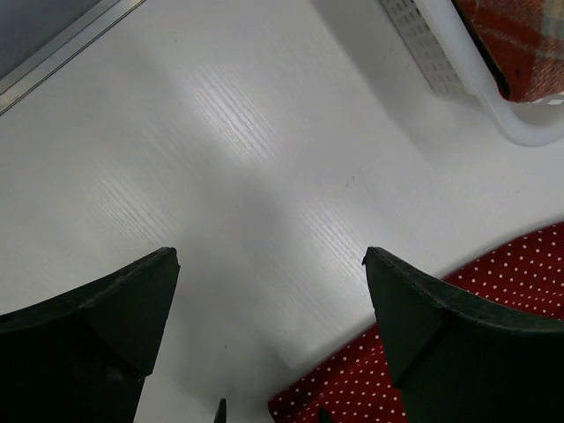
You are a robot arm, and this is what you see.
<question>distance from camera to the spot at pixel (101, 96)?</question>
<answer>253 mm.</answer>
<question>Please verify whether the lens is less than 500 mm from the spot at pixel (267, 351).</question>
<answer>Yes.</answer>
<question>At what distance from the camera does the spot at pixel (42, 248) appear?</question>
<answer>267 mm.</answer>
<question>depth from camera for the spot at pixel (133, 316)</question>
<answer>106 mm.</answer>
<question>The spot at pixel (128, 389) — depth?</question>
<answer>103 mm.</answer>
